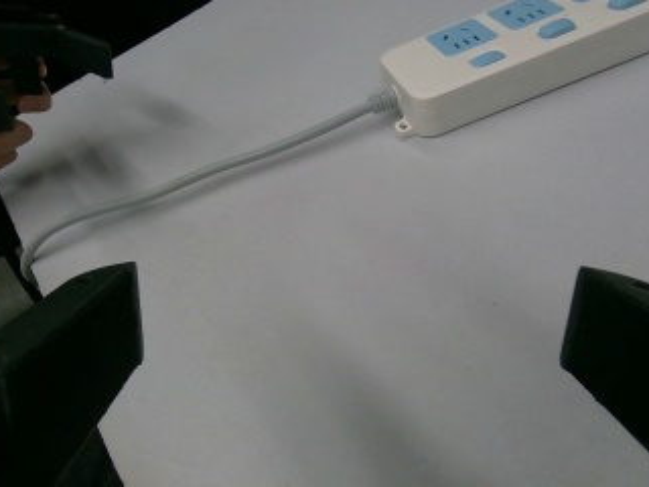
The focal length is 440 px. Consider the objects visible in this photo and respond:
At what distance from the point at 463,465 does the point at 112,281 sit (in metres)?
0.135

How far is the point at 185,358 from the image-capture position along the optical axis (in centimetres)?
21.5

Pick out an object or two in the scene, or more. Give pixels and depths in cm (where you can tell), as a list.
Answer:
- cable [211, 167]
- strip [536, 57]: 24.8 cm

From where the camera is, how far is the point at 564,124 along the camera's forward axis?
24.7cm

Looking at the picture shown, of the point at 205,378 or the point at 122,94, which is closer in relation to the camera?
the point at 205,378

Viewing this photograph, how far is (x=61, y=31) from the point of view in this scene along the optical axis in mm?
296

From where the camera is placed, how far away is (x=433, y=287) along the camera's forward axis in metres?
0.204

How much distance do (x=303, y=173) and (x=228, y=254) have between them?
7.2 cm

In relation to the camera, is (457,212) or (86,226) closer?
(457,212)

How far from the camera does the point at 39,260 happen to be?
298mm

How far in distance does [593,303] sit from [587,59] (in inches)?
9.01

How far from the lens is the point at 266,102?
0.352m

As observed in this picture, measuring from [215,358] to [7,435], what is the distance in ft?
0.520

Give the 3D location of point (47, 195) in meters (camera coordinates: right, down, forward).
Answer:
(-0.229, -0.039, 0.353)

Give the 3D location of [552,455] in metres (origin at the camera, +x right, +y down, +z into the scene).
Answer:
(0.076, 0.071, 0.150)

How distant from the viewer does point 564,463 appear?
0.148 metres

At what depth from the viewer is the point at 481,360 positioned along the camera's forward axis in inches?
6.95

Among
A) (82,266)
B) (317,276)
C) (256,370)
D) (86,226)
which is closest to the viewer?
(256,370)
